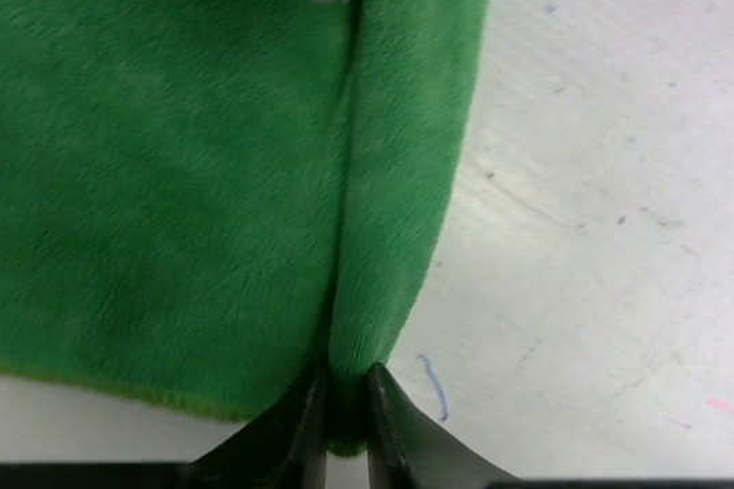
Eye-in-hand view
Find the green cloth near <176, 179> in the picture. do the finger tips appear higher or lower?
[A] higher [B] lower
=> B
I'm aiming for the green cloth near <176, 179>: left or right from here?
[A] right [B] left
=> B
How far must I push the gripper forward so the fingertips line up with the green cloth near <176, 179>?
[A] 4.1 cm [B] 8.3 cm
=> A
